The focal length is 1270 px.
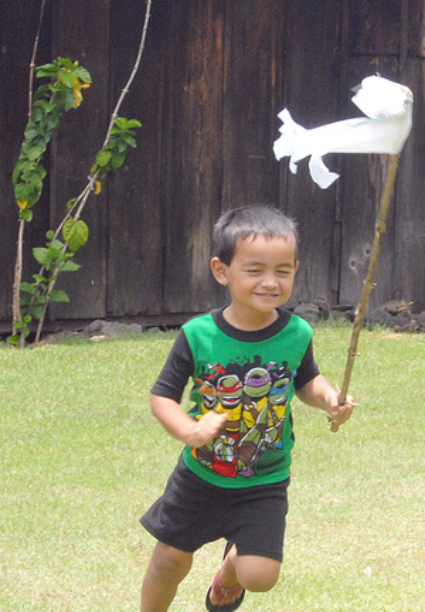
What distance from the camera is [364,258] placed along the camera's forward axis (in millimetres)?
10739

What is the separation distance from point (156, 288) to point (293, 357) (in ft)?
21.7

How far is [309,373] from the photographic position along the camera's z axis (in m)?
3.66

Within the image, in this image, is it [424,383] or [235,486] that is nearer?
[235,486]

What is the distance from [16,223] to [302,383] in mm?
6131

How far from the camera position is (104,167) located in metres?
9.09

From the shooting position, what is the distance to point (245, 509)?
3.56m

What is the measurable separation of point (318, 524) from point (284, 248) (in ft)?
6.29

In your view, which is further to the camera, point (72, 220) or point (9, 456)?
point (72, 220)

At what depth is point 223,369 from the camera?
11.5 feet

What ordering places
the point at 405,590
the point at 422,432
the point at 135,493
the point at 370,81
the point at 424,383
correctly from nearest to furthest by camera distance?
the point at 370,81, the point at 405,590, the point at 135,493, the point at 422,432, the point at 424,383

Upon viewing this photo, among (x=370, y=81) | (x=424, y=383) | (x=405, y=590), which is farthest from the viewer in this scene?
(x=424, y=383)

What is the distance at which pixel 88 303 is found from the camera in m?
9.86

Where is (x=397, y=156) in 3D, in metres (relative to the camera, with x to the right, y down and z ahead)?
(0.45, -0.36, 3.08)

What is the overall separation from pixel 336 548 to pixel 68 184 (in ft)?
17.9

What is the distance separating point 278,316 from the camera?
11.9 feet

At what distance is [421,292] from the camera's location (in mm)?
10917

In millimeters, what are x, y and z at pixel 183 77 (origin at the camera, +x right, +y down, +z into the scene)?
(-228, -1803, 10091)

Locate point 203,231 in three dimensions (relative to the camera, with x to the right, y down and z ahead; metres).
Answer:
(-0.07, -0.60, 10.24)

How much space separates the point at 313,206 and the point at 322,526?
588 cm

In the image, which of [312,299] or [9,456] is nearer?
[9,456]

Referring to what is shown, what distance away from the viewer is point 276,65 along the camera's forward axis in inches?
410

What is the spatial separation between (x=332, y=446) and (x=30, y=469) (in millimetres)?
1539
